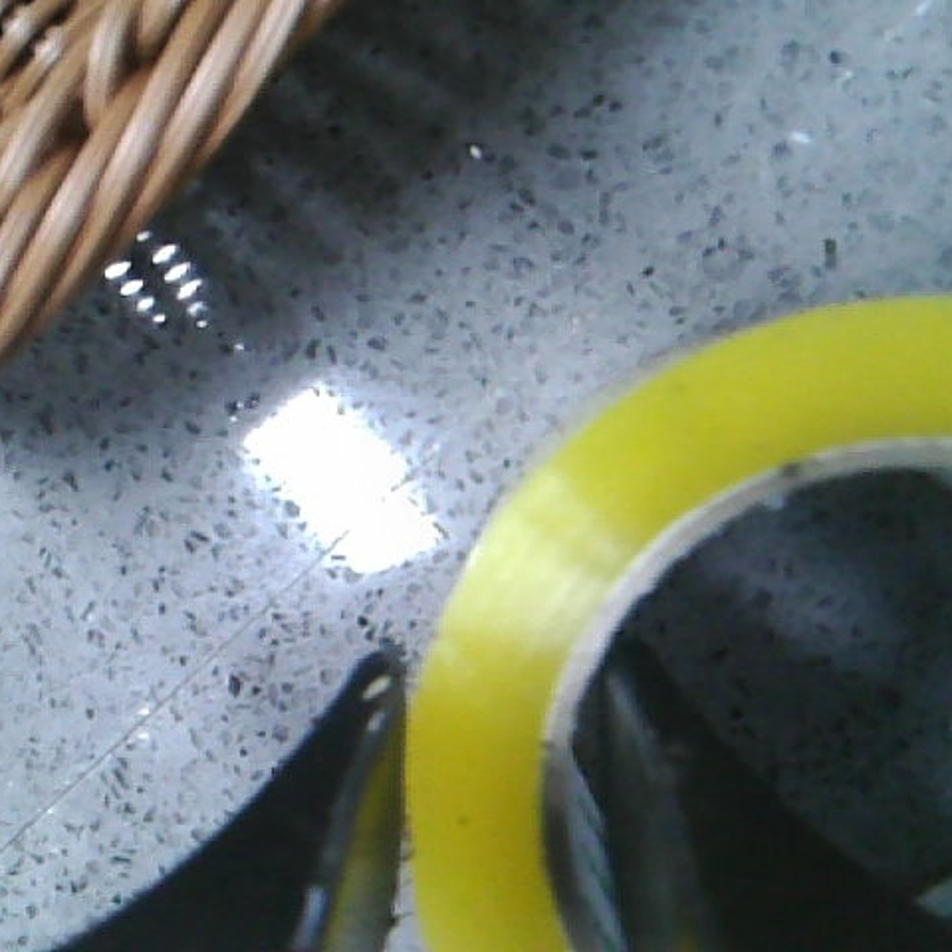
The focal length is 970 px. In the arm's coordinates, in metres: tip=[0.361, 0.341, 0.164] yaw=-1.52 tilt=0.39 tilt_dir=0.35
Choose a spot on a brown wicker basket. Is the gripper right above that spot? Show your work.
Brown wicker basket: pixel (26, 129)
Spot straight below the gripper: (495, 719)
Offset right in the image ≈ -0.039 m
Offset up in the image ≈ 0.064 m
Image right, in the arm's axes = (cos(yaw), sin(yaw)) = (cos(-1.52), sin(-1.52)) = (0.051, -0.999)
Image up, in the arm's axes = (-sin(yaw), cos(yaw)) = (0.999, 0.051)
Move = offset right · image right + offset up · image up = -0.039 · (0.051, -0.999) + 0.064 · (0.999, 0.051) = (0.062, 0.042) m
Goal = tip + move = (0.361, 0.341) + (0.062, 0.042) = (0.423, 0.383) m
Length of the move = √(0.062² + 0.042²) = 0.075 m
Lined up (within 0.02 m)? 0.075 ≥ 0.02, so no
